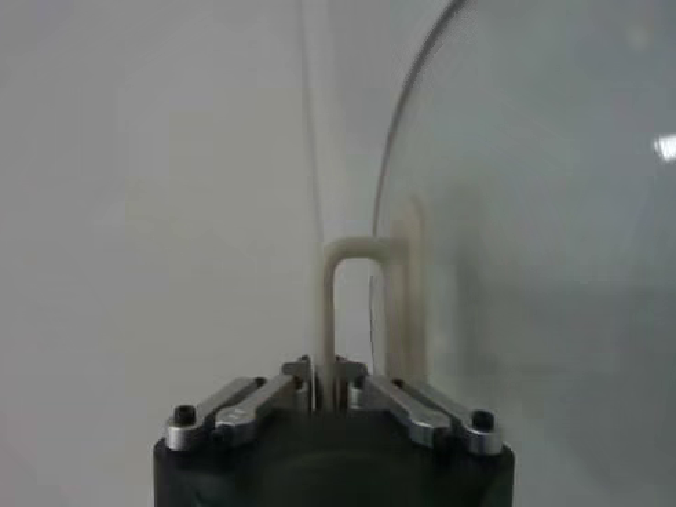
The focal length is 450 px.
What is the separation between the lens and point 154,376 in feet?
1.85

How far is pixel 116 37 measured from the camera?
0.55 metres

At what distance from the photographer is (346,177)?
0.45 m

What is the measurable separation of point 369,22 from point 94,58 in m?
0.39

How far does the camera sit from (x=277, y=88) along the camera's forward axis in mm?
592

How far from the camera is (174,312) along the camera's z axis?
1.864 ft

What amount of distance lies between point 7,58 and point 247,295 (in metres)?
0.42

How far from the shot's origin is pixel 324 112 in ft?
1.68

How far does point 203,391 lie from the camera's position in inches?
22.71

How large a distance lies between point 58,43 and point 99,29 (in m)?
0.05

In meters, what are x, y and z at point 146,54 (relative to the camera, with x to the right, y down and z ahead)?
(-0.244, -0.253, 0.558)

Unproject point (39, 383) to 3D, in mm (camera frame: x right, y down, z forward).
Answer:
(-375, 163, 536)

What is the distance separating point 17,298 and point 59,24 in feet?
1.13

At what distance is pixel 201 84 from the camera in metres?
0.57

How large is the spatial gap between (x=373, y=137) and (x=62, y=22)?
0.46 m

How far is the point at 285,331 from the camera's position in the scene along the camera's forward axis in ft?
1.96

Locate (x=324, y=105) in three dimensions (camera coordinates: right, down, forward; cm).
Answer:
(-1.6, -16.5, 50.7)

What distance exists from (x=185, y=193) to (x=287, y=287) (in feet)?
0.59
